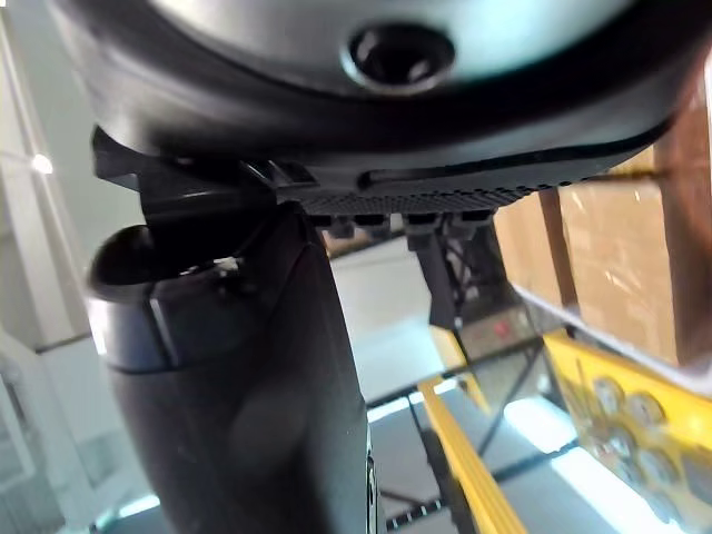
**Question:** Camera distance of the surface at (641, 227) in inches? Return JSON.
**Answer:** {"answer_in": 12.8}

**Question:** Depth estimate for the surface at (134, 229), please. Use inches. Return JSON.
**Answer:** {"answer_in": 2.8}

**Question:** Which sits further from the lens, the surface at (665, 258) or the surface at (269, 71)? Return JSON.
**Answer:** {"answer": "surface at (665, 258)"}

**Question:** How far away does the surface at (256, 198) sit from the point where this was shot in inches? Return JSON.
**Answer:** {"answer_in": 2.7}

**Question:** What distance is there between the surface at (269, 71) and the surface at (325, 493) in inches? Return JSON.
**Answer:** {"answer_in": 3.1}

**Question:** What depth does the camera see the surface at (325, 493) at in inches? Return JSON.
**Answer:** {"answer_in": 2.7}

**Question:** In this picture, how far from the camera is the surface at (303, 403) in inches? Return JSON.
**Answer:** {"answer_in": 2.5}

